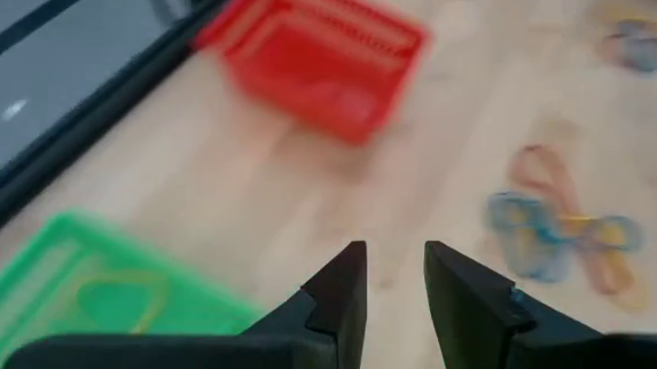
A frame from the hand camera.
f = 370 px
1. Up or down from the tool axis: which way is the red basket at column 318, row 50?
Up.
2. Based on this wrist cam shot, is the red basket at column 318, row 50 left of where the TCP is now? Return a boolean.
True
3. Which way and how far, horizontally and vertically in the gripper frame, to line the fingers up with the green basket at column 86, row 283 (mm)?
195 mm left, 81 mm down.
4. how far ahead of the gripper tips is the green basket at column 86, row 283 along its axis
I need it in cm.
Approx. 11.4 cm.
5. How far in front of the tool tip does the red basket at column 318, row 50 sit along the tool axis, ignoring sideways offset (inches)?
Approx. 11.1 in.
